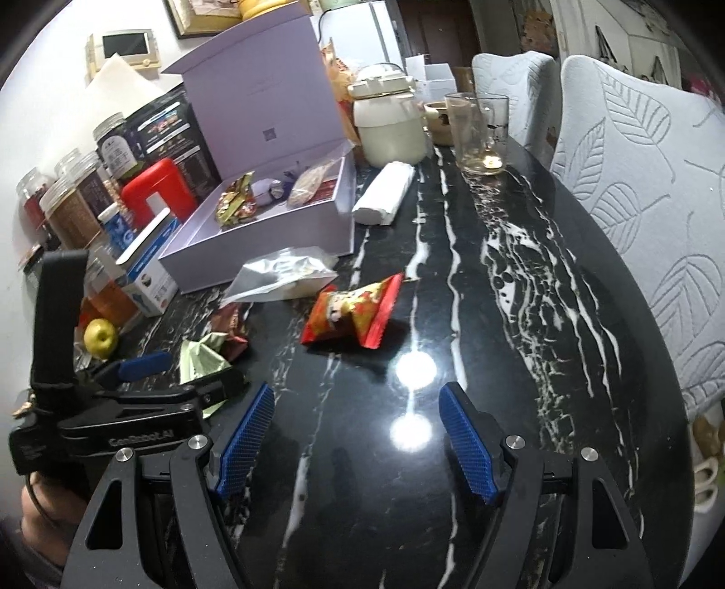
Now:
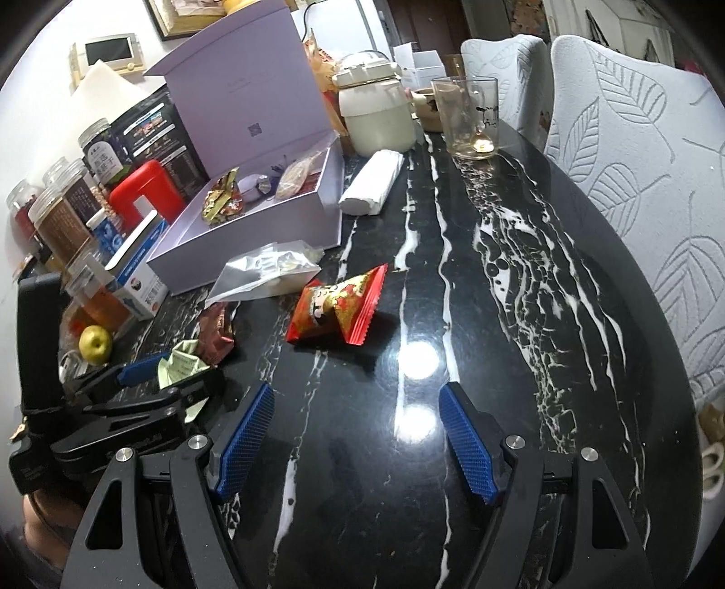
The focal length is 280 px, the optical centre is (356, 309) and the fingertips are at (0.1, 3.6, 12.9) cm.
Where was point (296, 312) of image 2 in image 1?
[312, 315]
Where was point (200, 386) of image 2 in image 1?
[218, 386]
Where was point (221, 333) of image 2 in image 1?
[235, 333]
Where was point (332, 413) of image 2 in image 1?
[345, 413]
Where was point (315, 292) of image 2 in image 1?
[332, 297]
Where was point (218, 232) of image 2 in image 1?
[233, 234]
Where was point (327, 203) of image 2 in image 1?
[342, 211]
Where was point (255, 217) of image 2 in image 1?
[271, 221]
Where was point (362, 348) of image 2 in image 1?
[375, 352]
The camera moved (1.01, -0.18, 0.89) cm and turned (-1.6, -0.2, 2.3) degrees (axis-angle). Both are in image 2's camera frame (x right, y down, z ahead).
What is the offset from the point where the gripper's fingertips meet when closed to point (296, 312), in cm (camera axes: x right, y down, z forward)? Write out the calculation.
Same point in image 1: (312, 315)
Lens distortion: small
With the camera's turn undone = (312, 315) rotated by (1.6, 0.2, -2.3) degrees = (313, 309)
Shift in x = 313 - 296 = 17 px
Pixels from centre = 313 - 356 = -43 px
Depth = (focal length * move right - pixels from centre * move ahead) / shift = (280 * 1.01 - (-43) * 0.89) / 17 = (282.8 - (-38.27)) / 17 = 321.07 / 17 = 18.9 cm
Right of the camera = (x - centre x) * depth / focal length = (296 - 356) * 18.9 / 280 = -4.0 cm
Down from the camera = (y - centre y) * depth / focal length = (312 - 309) * 18.9 / 280 = 0.2 cm
Offset = (right, down, depth) - fingertips = (-4.0, 0.2, 18.9) - (0.1, 3.6, 12.9) = (-4.1, -3.4, 6.0) cm
Between the fingers? no
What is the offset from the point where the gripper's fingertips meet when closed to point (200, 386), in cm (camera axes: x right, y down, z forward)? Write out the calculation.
Same point in image 1: (218, 386)
Lens distortion: too large to triangulate
Estimated depth: about 15.7 cm
Right of the camera: about -10.2 cm
Down from the camera: about 5.0 cm
Offset = (right, down, depth) - fingertips = (-10.2, 5.0, 15.7) - (0.1, 3.6, 12.9) = (-10.3, 1.4, 2.8) cm
Between the fingers? no
